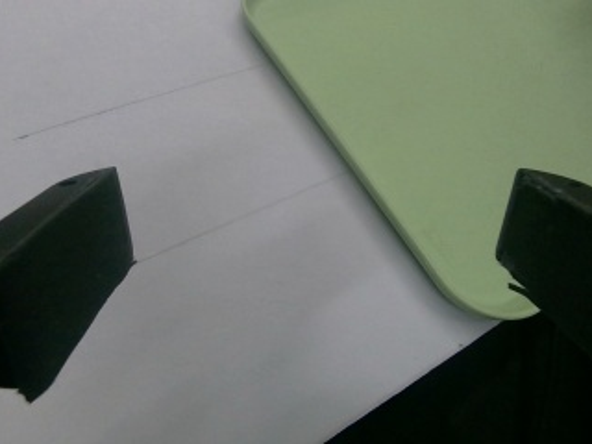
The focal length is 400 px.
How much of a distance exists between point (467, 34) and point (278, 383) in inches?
10.61

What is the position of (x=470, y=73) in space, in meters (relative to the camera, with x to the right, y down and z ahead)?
(0.117, -0.100, 0.272)

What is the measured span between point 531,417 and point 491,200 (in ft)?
0.361

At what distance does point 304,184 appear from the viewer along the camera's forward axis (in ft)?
0.737

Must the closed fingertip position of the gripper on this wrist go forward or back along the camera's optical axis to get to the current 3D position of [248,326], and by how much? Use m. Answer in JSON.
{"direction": "forward", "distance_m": 0.077}

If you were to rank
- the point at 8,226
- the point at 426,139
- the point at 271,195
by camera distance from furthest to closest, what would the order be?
the point at 426,139
the point at 271,195
the point at 8,226

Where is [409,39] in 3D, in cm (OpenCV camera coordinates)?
(7.9, -12.6, 27.9)

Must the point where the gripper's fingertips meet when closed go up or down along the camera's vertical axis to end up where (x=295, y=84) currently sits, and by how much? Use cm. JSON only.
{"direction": "up", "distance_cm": 7.8}

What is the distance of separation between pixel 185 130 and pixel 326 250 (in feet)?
0.348

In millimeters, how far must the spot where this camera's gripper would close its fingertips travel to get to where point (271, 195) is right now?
112

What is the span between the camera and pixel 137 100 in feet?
0.767

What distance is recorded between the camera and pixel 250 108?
9.59 inches

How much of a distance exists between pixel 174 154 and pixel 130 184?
0.095 feet

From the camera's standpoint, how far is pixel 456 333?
198 millimetres

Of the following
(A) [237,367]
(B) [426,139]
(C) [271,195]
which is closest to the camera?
(A) [237,367]

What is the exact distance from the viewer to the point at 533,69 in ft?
0.930

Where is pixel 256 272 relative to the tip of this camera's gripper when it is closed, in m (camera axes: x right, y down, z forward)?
(-0.021, 0.030, 0.089)

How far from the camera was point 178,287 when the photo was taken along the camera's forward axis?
0.617 ft

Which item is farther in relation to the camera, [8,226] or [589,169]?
[589,169]

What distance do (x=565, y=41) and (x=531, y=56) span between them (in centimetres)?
4.0

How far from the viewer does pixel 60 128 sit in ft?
0.715

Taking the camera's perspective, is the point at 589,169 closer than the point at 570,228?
No

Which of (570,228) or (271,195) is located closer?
(570,228)

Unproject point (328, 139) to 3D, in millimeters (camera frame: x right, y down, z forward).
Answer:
(19, -49, 239)

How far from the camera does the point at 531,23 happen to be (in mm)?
309

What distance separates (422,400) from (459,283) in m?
0.060

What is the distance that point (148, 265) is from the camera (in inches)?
7.51
